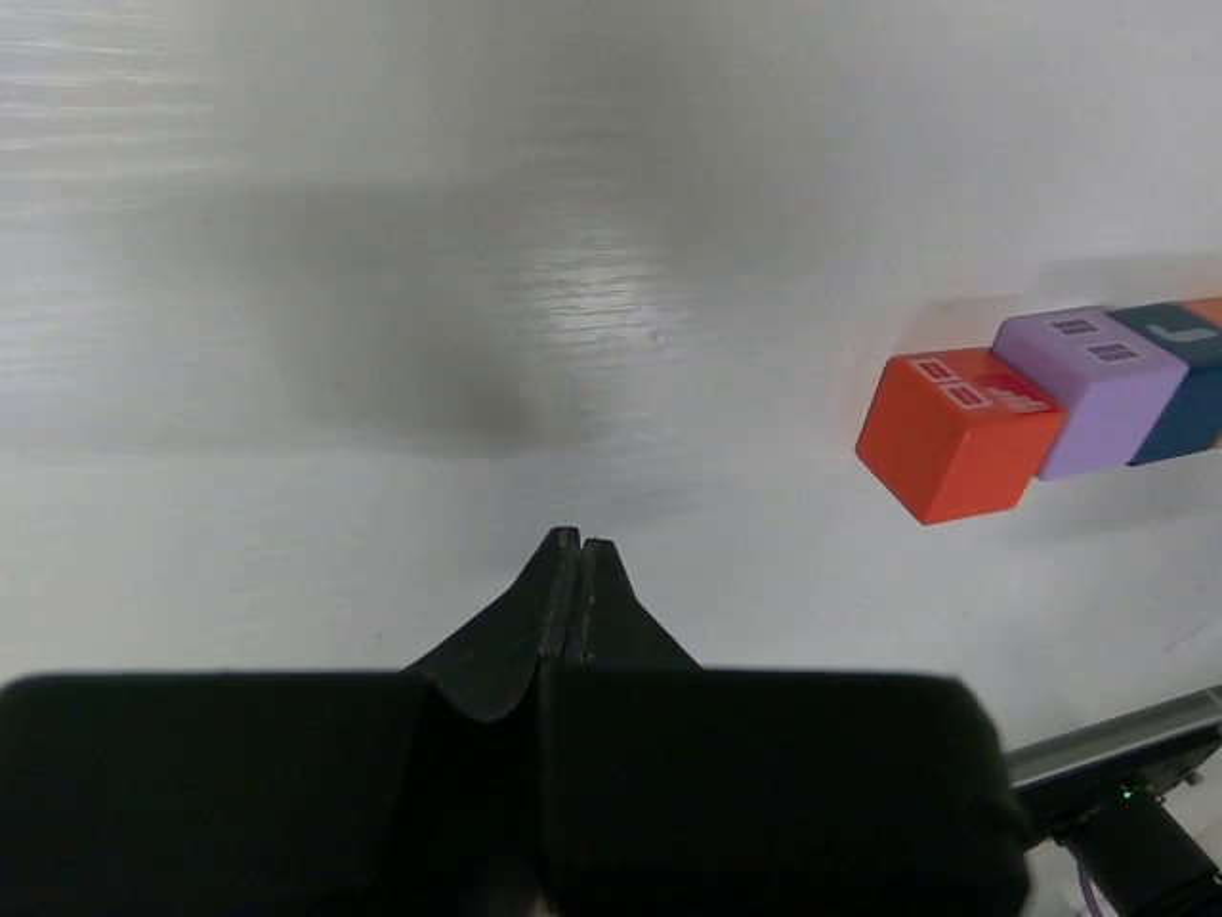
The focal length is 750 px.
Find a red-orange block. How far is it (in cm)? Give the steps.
Pixel: (957, 438)
Edges: (876, 389), (1028, 481)
Span in the image = √((1028 − 876)² + (481 − 389)²) = 178 px
Physical span ≈ 4.1 cm
Distance = focal length × physical span / span in the image = 750 × 4.1 / 178 = 17.3 cm
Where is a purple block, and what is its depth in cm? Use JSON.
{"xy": [1114, 383], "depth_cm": 16.2}
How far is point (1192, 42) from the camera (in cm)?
14.8
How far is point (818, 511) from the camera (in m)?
0.20
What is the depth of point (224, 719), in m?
0.03
